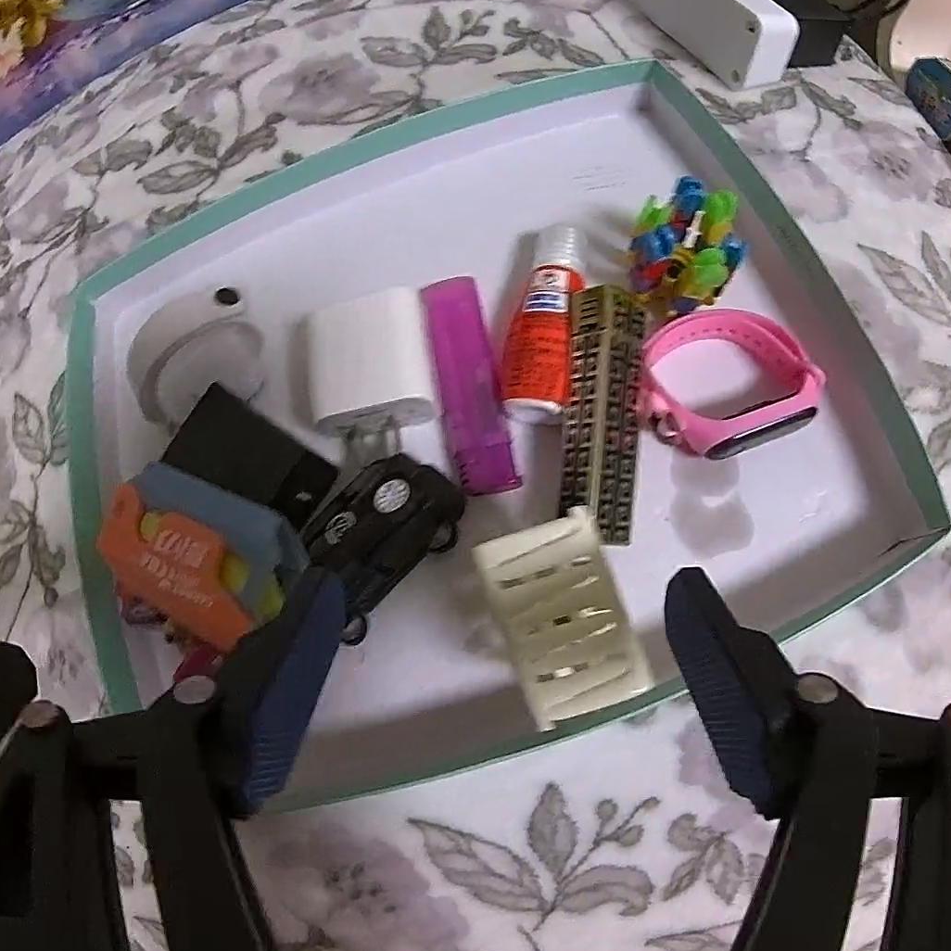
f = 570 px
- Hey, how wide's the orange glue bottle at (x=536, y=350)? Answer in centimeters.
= 1.9
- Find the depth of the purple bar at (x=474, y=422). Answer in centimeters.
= 18.6
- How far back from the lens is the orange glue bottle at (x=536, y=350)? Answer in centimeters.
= 18.1
